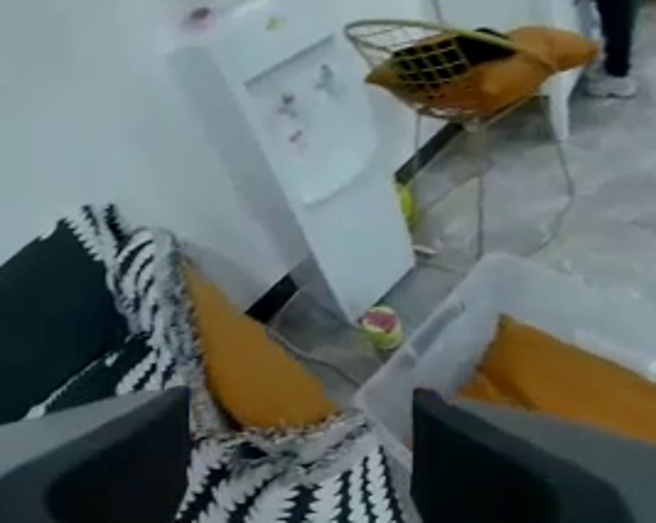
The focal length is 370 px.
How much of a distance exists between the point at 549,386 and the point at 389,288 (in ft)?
1.814

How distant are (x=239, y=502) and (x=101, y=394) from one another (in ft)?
1.396

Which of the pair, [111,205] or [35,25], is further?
[111,205]

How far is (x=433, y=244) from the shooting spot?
118.6cm

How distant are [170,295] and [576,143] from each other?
4.946 feet

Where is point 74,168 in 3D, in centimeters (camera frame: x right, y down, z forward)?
(-54.1, -19.0, 67.3)

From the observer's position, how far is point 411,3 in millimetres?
1164

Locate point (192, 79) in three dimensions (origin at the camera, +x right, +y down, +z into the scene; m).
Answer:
(-0.279, -0.373, 0.676)

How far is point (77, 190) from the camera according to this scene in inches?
27.25

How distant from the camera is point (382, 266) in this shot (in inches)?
40.57

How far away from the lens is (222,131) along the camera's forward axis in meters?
0.763

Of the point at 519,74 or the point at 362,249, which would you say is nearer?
the point at 519,74

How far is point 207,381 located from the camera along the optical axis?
16.13 inches

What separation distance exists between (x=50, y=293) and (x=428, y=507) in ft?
2.694

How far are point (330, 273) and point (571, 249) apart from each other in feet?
2.293

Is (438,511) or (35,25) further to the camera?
(35,25)

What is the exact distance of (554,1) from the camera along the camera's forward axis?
0.988 m

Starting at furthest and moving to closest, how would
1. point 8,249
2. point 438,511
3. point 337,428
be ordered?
1. point 8,249
2. point 337,428
3. point 438,511

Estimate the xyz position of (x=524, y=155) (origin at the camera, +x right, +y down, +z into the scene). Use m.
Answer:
(0.777, -0.398, 1.328)

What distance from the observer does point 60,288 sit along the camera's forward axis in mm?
660

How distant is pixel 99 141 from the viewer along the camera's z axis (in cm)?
68.8

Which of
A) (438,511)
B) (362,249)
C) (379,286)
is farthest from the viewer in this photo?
(379,286)

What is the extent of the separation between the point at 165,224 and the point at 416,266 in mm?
742
